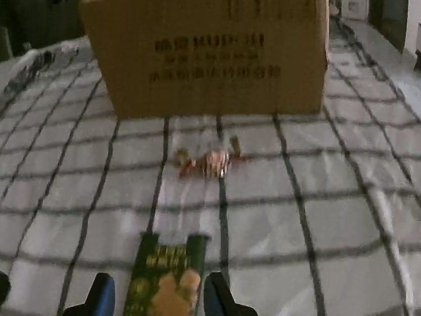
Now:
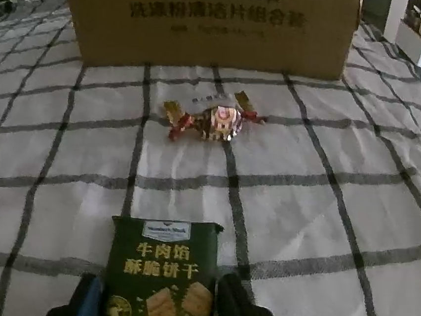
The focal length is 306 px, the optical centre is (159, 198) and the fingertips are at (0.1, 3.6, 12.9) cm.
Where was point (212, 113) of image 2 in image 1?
[208, 157]
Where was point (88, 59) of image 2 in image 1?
[120, 113]
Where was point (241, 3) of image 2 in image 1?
[229, 65]
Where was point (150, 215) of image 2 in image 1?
[165, 229]
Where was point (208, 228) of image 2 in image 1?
[199, 236]
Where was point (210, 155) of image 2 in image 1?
[208, 186]
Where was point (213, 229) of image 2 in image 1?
[202, 237]
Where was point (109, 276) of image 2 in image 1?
[136, 267]
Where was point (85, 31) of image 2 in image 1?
[116, 94]
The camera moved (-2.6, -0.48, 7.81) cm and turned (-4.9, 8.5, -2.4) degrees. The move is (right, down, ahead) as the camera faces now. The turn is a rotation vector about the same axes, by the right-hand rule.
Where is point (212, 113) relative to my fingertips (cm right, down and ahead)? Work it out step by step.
Match in image 1: (208, 157)
Lens distortion: small
With the camera's turn undone = (208, 157) rotated by (4.9, -8.5, 2.4) degrees = (165, 132)
Parallax in x = 165 - 212 = -47 px
Pixels from centre = 165 - 159 = 6 px
Depth = (focal length · move right - pixels from centre · move ahead) / parallax = (306 · (-2.6) - 6 · 7.81) / (-47) = (-795.6 - 46.86) / (-47) = -842.46 / (-47) = 17.9 cm
Right of the camera ≈ 3.3 cm
Down from the camera ≈ -5.2 cm
Offset = (right, down, depth) - fingertips = (3.3, -5.2, 17.9) - (0.1, 3.6, 12.9) = (3.2, -8.8, 5.0) cm
Is that point where the fingertips would close? no
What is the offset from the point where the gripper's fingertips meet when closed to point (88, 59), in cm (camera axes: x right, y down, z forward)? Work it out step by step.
Match in image 1: (120, 113)
Lens distortion: too large to triangulate
Depth by eye ≈ 25.0 cm
Right of the camera ≈ -6.4 cm
Down from the camera ≈ -12.6 cm
Offset = (right, down, depth) - fingertips = (-6.4, -12.6, 25.0) - (0.1, 3.6, 12.9) = (-6.5, -16.2, 12.1) cm
Is that point where the fingertips would close? no
